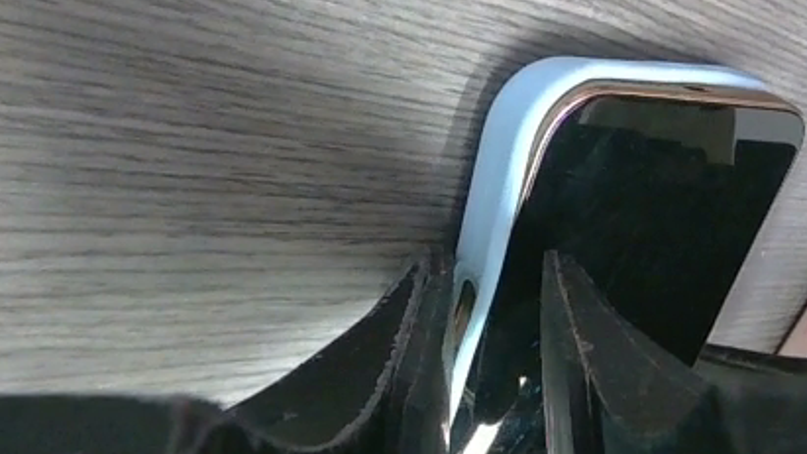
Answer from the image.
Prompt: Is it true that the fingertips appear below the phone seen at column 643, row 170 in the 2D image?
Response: yes

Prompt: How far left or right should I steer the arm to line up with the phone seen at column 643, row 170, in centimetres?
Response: right by 2.9 cm

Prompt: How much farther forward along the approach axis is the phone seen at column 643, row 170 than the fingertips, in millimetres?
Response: 14 mm

